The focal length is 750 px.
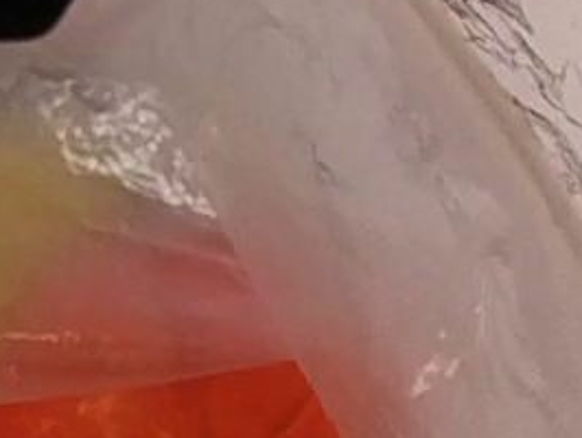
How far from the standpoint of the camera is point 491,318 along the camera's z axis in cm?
26.5

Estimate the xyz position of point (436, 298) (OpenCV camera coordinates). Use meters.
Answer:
(0.051, 0.028, 0.262)

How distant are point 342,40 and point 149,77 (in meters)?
0.085

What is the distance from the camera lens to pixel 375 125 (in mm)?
289

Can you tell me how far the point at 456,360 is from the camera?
0.253 metres

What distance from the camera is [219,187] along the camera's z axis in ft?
0.838

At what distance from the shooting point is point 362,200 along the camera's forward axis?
0.271 metres

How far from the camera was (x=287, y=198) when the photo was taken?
0.859 ft

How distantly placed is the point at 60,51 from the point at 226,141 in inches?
2.72

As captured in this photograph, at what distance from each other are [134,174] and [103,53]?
53 millimetres

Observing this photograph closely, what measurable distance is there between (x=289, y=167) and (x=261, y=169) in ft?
0.036

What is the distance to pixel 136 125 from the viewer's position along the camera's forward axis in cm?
25.6

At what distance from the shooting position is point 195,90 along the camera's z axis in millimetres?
271

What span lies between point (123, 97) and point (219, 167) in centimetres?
4.3

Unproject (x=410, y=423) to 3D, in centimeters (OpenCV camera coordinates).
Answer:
(4.0, 6.5, 23.6)

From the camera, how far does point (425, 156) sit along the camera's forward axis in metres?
0.290

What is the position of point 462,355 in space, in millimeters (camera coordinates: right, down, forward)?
(60, 46, 254)

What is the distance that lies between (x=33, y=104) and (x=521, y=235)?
188mm
